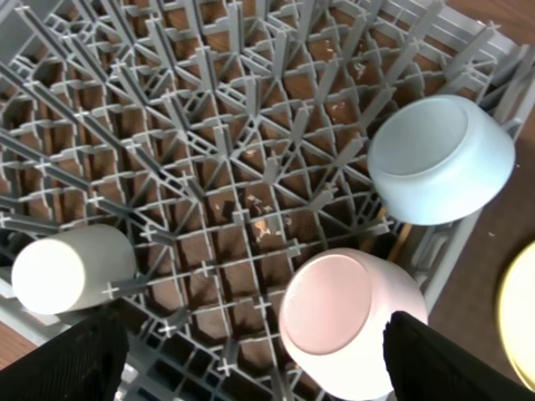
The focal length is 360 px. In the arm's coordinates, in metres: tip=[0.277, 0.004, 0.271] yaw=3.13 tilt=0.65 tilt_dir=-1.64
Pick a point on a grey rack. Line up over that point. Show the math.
Grey rack: pixel (208, 157)
Spot straight below the gripper: (241, 286)
Error right in the picture ≈ -0.037 m
Error up in the picture ≈ 0.132 m
Picture right, in the arm's axes = (cos(yaw), sin(yaw)) = (cos(3.13), sin(3.13)) = (-1.000, 0.012)
Picture up, in the arm's axes = (-sin(yaw), cos(yaw)) = (-0.012, -1.000)
Move = error right · picture right + error up · picture up = -0.037 · (-1.000, 0.012) + 0.132 · (-0.012, -1.000) = (0.035, -0.132) m
New position = tip + move = (0.277, 0.004) + (0.035, -0.132) = (0.312, -0.128) m
Length of the move = √(0.035² + (-0.132)²) = 0.137 m
Lined up already (within 0.02 m)? 0.137 ≥ 0.02, so no
